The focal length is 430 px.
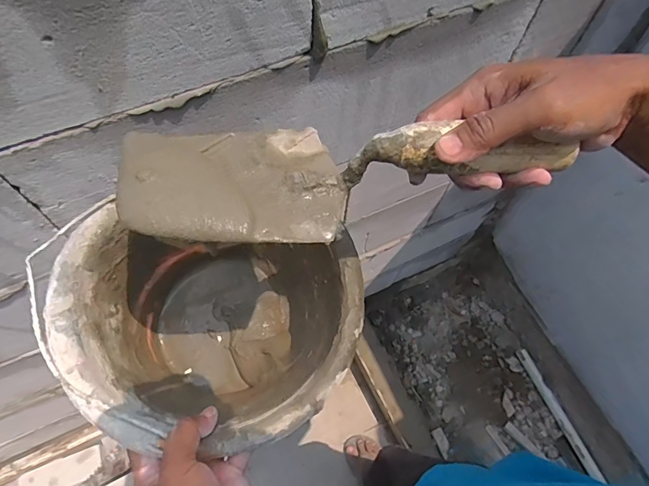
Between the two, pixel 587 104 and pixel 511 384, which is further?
pixel 511 384

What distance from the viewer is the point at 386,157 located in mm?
265

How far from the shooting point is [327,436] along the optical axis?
1218mm

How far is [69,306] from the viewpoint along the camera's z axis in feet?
1.142

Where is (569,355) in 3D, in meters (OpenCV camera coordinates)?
(0.674, 0.310, 1.185)

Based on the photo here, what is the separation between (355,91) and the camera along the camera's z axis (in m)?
0.487

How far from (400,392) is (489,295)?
0.437 m

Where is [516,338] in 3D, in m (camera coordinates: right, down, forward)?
(0.591, 0.293, 1.329)

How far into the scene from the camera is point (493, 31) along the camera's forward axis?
1.665 ft

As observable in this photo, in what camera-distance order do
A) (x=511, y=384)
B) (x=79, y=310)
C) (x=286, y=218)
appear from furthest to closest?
1. (x=511, y=384)
2. (x=79, y=310)
3. (x=286, y=218)

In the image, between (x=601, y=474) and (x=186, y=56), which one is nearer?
(x=186, y=56)

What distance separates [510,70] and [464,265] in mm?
1223

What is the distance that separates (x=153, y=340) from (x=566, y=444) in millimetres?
1271

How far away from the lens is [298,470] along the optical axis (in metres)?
1.189

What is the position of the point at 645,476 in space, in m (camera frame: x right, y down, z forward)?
(0.824, 0.601, 1.108)

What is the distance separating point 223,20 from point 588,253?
956mm

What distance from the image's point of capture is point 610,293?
990mm

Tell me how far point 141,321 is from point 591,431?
1.276 metres

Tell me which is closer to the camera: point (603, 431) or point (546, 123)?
point (546, 123)

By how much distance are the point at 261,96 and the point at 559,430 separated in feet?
4.307

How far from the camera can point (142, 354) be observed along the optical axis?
434 mm

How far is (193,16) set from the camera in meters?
0.337

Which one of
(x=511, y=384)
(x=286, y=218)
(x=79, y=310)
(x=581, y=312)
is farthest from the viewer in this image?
(x=511, y=384)
